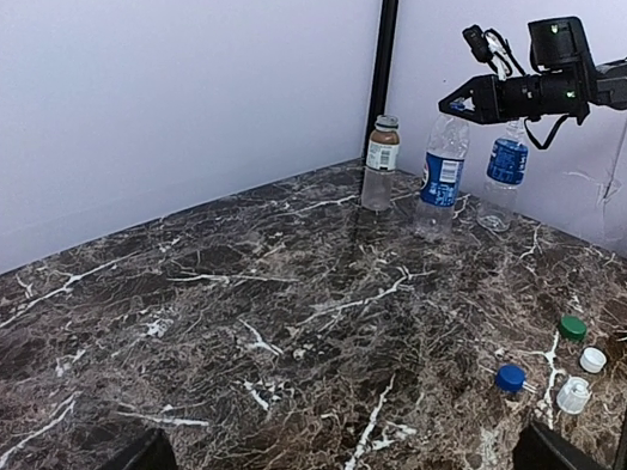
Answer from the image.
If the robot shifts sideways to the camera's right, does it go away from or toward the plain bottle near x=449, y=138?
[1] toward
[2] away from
1
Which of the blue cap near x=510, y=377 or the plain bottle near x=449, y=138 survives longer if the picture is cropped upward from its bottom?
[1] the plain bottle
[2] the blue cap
1
